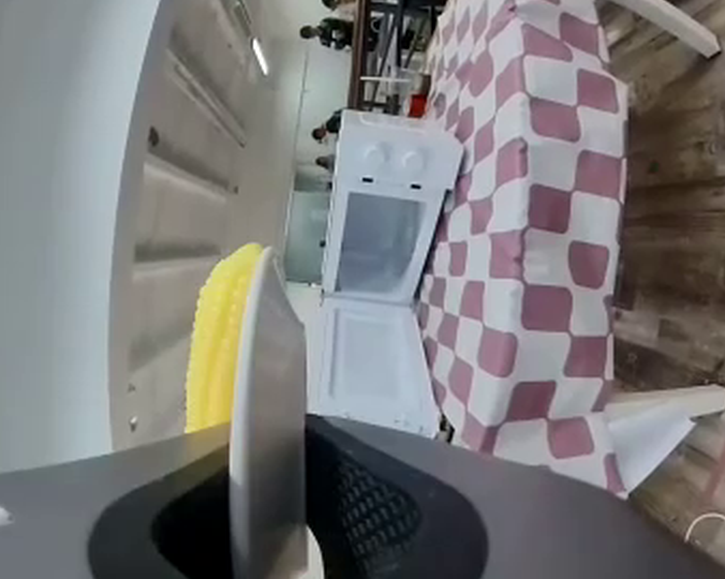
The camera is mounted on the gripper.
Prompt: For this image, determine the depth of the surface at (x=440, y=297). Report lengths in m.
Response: 0.709 m.

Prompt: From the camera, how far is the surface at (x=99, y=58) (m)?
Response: 1.206 m.

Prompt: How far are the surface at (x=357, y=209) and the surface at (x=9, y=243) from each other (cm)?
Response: 221.2 cm.

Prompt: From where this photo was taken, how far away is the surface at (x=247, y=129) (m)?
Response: 4.859 m.

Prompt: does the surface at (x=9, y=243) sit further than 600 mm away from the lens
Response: Yes.

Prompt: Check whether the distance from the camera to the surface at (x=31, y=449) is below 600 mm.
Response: No.

